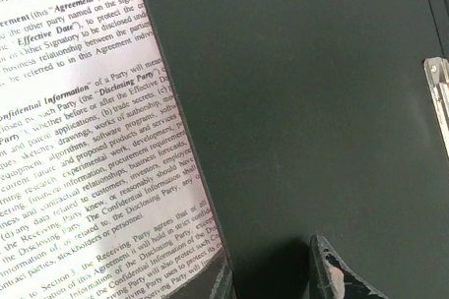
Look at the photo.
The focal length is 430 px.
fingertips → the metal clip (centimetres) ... 14.5
